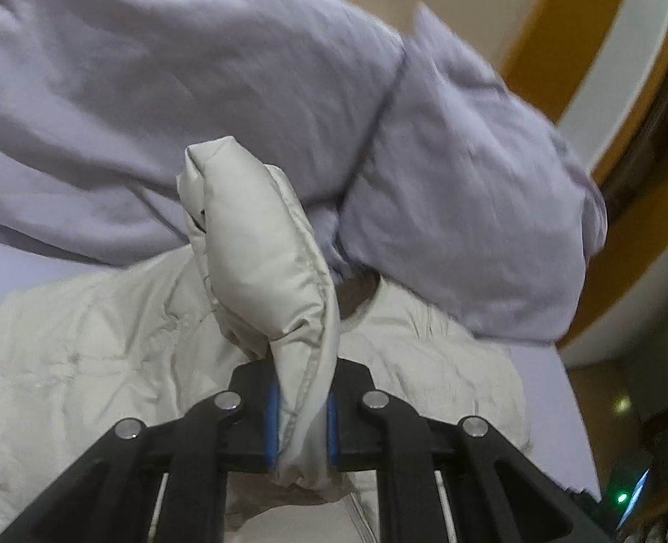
The depth of pixel (130, 211) is 0.28 meters.
As the crow flies, pixel (144, 71) to pixel (402, 2) is 0.30 meters.
Comparing pixel (402, 2) with pixel (110, 53), the nearer to the camera is pixel (110, 53).
From the lens, pixel (66, 262) is about 0.27 meters away.
